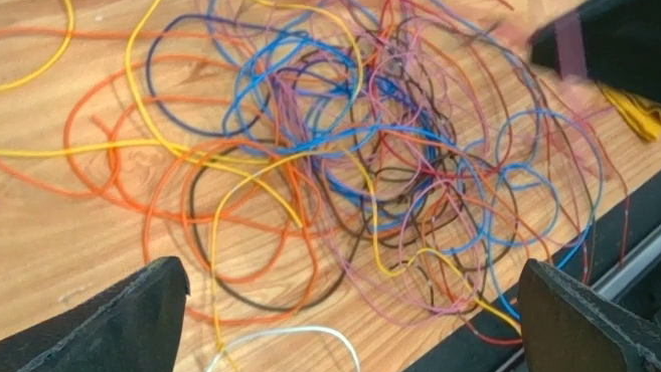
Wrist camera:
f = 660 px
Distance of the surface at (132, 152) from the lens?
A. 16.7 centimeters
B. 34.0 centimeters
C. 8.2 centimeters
B.
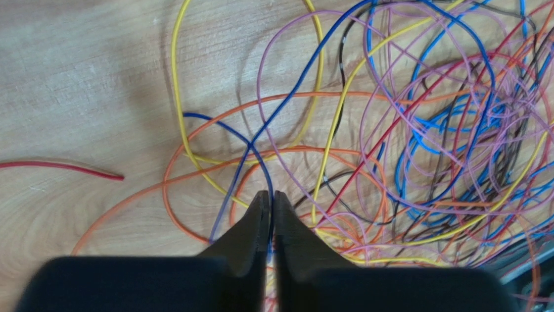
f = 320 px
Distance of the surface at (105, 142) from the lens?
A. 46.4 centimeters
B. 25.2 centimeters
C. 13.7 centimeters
C.
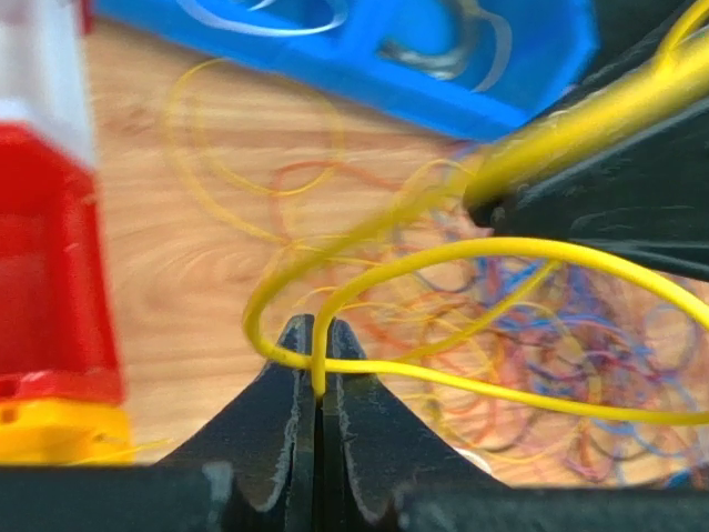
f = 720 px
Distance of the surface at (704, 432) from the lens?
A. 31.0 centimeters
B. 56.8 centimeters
B.
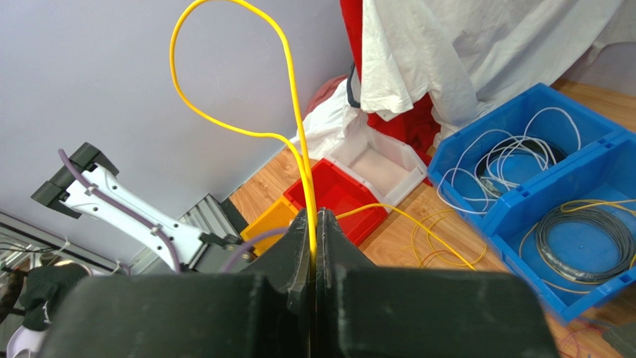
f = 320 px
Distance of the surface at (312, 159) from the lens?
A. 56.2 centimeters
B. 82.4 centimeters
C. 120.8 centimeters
B.
